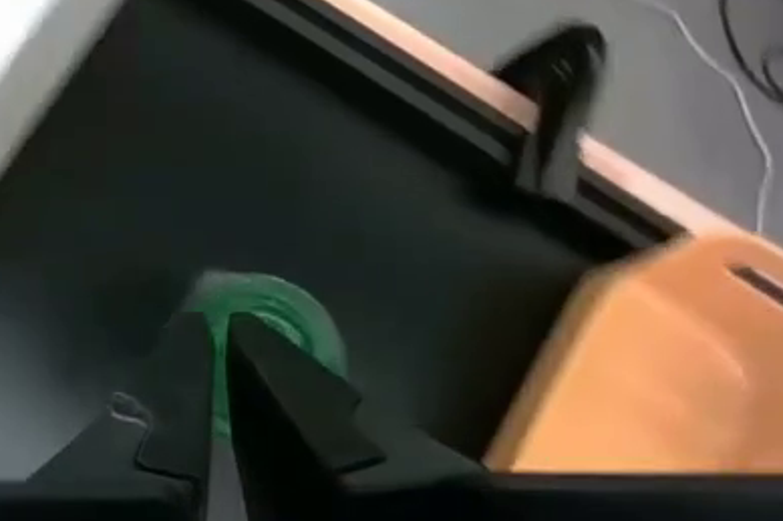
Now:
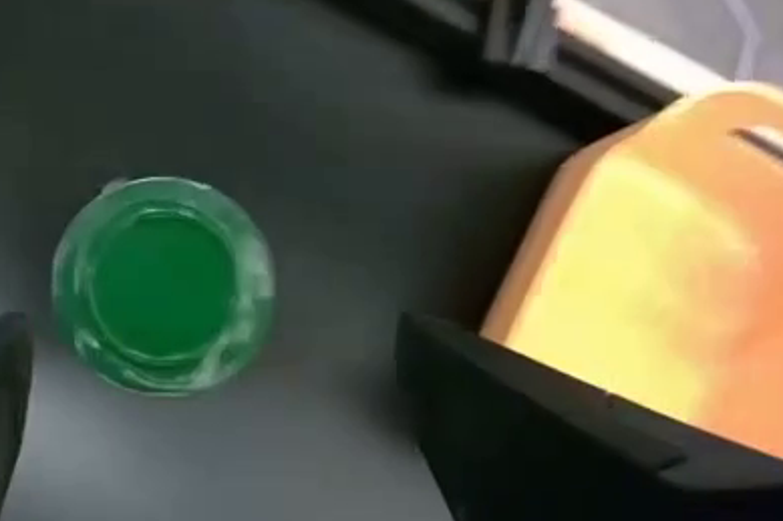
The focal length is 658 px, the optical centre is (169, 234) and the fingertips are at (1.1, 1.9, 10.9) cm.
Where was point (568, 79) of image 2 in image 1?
[586, 208]
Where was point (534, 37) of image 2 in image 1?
[559, 173]
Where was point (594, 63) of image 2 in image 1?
[611, 197]
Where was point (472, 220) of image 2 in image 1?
[498, 321]
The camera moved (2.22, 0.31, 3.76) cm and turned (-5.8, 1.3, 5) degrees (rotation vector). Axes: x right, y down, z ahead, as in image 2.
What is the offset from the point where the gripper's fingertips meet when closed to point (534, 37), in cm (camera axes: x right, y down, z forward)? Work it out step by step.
Same point in image 1: (559, 173)
Lens distortion: small
Without the rotation = (559, 173) rotated by (5.8, -1.3, -5) degrees = (536, 73)
Parallax in y = 73 − 37 = 36 px
Pixels from centre = 73 − 234 = -161 px
Depth = (focal length × move down − pixels from centre × move ahead) / parallax = (658 × 0.31 − (-161) × 3.76) / 36 = (203.98 − (-605.36)) / 36 = 809.34 / 36 = 22.5 cm
Right of the camera = (x − centre x) × depth / focal length = (534 − 169) × 22.5 / 658 = 12.5 cm
Down from the camera = (y − centre y) × depth / focal length = (37 − 234) × 22.5 / 658 = -6.7 cm
Offset = (right, down, depth) − fingertips = (12.5, -6.7, 22.5) − (1.1, 1.9, 10.9) = (11.4, -8.6, 11.6) cm
If I closed now, would that point be between the fingertips? no
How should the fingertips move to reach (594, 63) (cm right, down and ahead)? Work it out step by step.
Same point in image 1: (611, 197)
Lens distortion: small
Without the rotation = (611, 197) rotated by (5.8, -1.3, -5) degrees = (588, 93)
Parallax in y = 93 − 63 = 30 px
Pixels from centre = 93 − 234 = -141 px
Depth = (focal length × move down − pixels from centre × move ahead) / parallax = (658 × 0.31 − (-141) × 3.76) / 30 = (203.98 − (-530.16)) / 30 = 734.14 / 30 = 24.5 cm
Right of the camera ≈ 16.1 cm
Down from the camera ≈ -6.5 cm
Offset = (right, down, depth) − fingertips = (16.1, -6.5, 24.5) − (1.1, 1.9, 10.9) = (15.0, -8.4, 13.6) cm
If I closed now, would that point be between the fingertips? no
